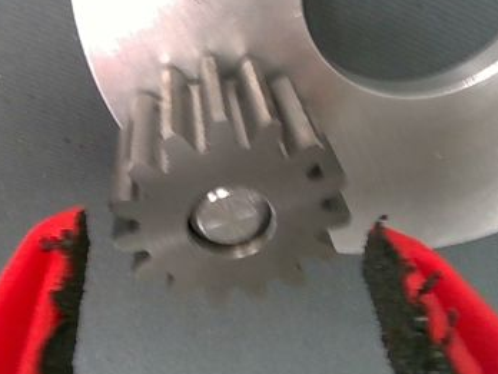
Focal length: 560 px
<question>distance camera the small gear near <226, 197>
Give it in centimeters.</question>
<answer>9.5 cm or so.</answer>
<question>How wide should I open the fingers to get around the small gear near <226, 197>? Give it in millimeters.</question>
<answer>Around 37 mm across.</answer>
